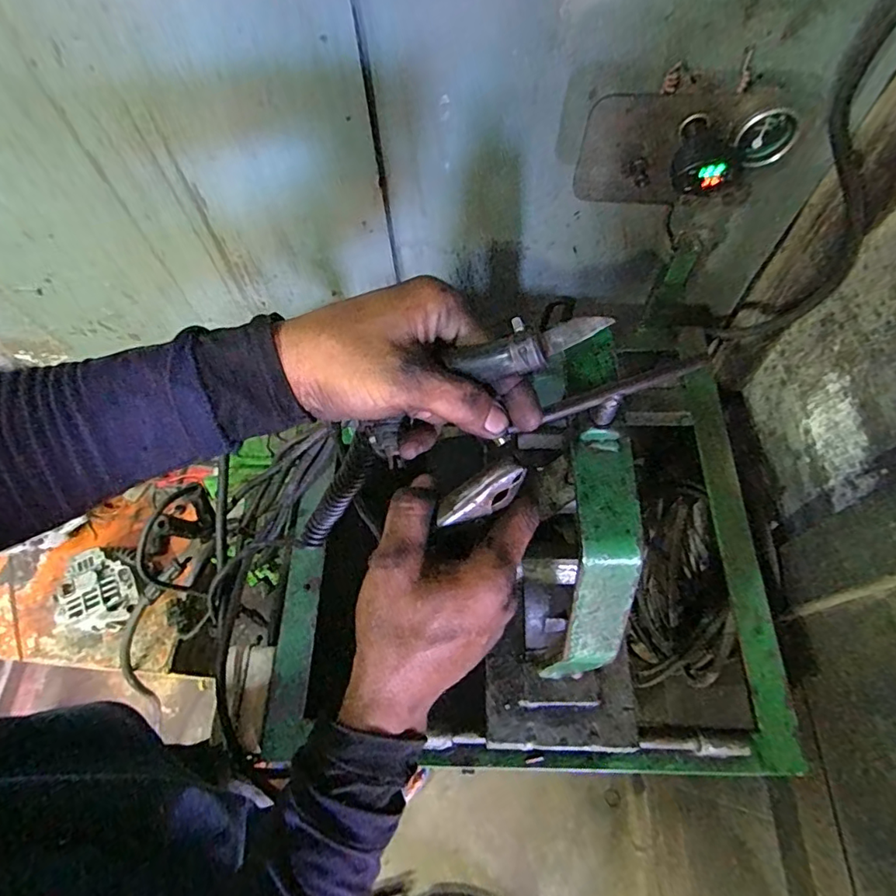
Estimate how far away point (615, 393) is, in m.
0.298
